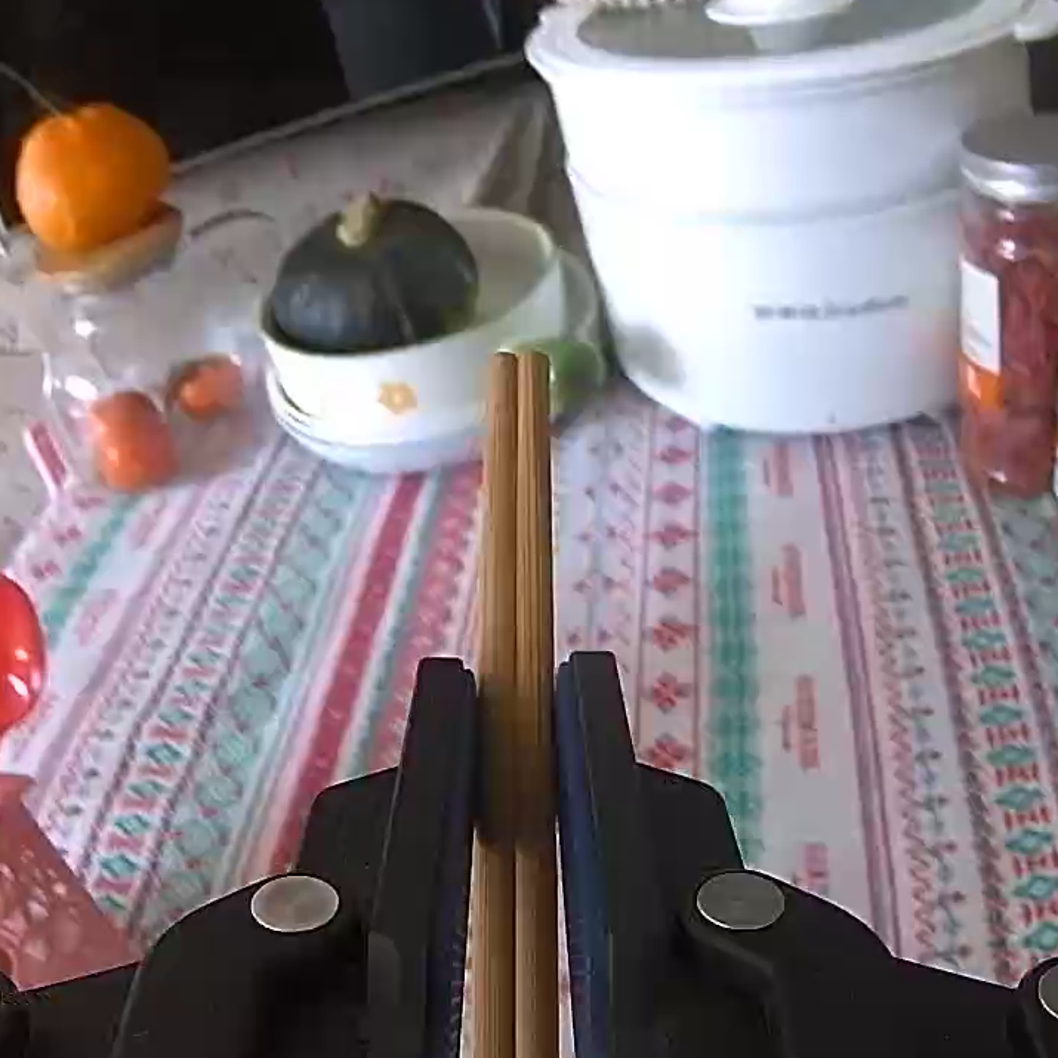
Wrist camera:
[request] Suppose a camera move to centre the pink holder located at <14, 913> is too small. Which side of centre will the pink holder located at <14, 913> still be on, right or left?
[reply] Left
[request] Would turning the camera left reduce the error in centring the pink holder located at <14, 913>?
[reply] Yes
